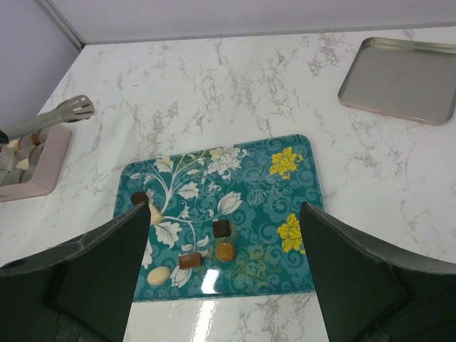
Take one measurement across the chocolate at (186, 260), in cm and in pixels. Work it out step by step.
True size ≈ 3.6 cm
Edges: (179, 262), (201, 258)
Apparent size = √((201 − 179)² + (262 − 258)²) = 22 px
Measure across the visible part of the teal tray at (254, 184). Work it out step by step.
True size ≈ 26.8 cm
Edges: (208, 149), (233, 295)
Apparent size = √((233 − 208)² + (295 − 149)²) = 148 px
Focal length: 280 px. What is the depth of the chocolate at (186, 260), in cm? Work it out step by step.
Depth = focal length × true size / apparent size = 280 × 3.6 / 22 = 45.8 cm
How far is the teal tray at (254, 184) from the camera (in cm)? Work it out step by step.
Depth = focal length × true size / apparent size = 280 × 26.8 / 148 = 50.7 cm
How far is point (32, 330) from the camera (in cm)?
6.3
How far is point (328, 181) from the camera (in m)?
0.462
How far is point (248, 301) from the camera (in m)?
0.407
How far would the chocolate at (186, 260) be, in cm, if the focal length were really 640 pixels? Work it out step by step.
Depth = focal length × true size / apparent size = 640 × 3.6 / 22 = 104.7 cm
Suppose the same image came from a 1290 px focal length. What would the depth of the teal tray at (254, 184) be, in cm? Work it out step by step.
Depth = focal length × true size / apparent size = 1290 × 26.8 / 148 = 233.6 cm
